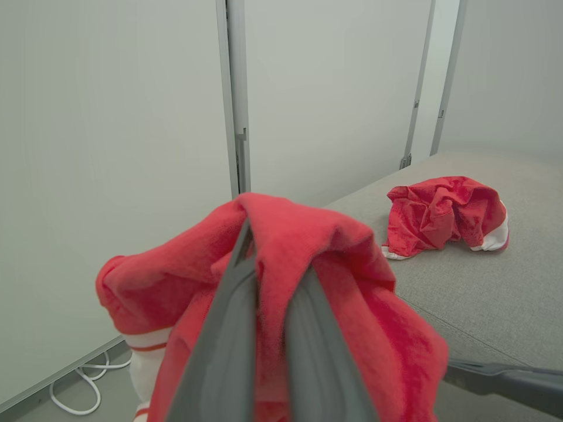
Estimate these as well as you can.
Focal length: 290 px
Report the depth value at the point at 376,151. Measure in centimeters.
134.6cm
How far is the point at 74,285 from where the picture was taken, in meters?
0.574m
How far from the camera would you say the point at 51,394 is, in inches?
24.4in
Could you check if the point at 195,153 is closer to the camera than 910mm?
yes
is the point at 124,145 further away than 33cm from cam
yes
